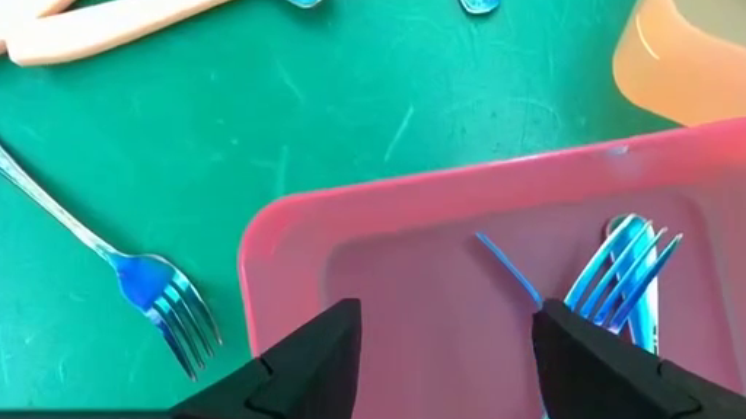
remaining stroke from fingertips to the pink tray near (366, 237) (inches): 3.9
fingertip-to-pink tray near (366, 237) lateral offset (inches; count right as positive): -1.1
